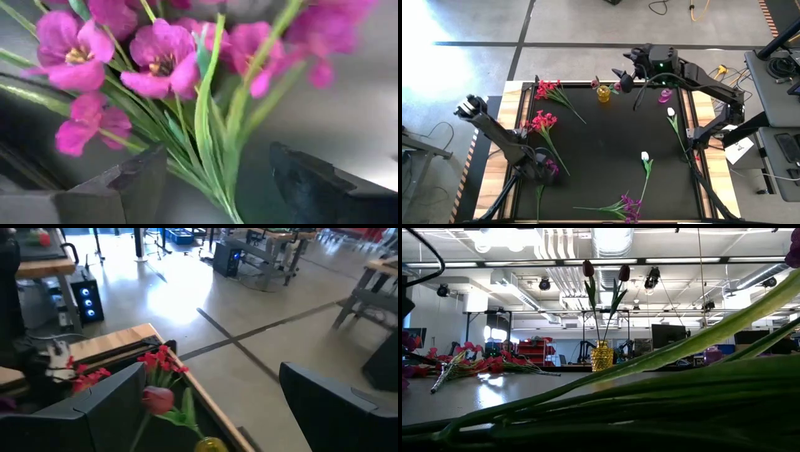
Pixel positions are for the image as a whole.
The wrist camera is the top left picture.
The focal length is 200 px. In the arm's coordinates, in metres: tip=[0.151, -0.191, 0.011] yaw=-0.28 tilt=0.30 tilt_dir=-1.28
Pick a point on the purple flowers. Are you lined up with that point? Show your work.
Purple flowers: pixel (155, 56)
Where the gripper would land: (213, 131)
Error right in the picture: about -0.028 m
Error up in the picture: about 0.047 m
Picture right, in the arm's axes = (cos(yaw), sin(yaw)) = (cos(-0.28), sin(-0.28)) = (0.961, -0.276)
Picture up, in the arm's axes = (-sin(yaw), cos(yaw)) = (0.276, 0.961)
Move = error right * picture right + error up * picture up = -0.028 * (0.961, -0.276) + 0.047 * (0.276, 0.961) = (-0.014, 0.053) m
New position = tip + move = (0.151, -0.191) + (-0.014, 0.053) = (0.137, -0.138) m
Length of the move = sqrt((-0.014)^2 + 0.053^2) = 0.055 m
Lined up (within 0.02 m)? 0.055 >= 0.02, so no
